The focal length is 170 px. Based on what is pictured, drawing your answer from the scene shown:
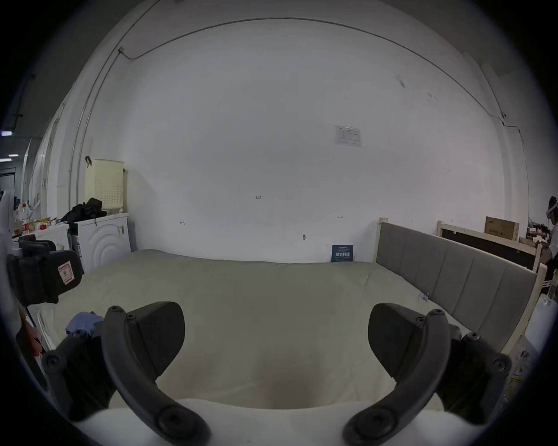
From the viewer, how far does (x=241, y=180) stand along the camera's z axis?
1.150m

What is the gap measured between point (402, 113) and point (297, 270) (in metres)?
1.714

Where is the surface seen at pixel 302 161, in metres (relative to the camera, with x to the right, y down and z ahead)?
(0.166, -0.446, 1.131)

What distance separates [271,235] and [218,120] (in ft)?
3.274

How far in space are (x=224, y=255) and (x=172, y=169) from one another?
83.1cm

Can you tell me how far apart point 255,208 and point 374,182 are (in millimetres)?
948

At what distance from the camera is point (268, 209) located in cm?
117.8

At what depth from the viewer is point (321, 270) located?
1025 millimetres

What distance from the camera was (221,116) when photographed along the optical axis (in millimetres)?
1075

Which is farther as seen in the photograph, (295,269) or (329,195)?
(329,195)

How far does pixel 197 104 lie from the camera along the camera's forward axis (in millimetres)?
1051

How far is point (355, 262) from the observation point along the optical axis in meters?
1.119

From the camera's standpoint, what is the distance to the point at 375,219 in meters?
1.175

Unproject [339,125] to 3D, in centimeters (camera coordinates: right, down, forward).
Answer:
(47.1, -76.4, 108.7)

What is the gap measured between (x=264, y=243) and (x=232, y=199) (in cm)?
40.2

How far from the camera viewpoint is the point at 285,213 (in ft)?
3.874

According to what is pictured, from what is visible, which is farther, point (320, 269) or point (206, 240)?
point (206, 240)

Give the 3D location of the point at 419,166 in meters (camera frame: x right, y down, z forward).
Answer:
(1.300, -0.530, 1.107)

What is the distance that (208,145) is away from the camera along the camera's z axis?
1.111 metres

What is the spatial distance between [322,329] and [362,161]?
1.171 meters

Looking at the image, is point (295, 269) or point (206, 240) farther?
point (206, 240)
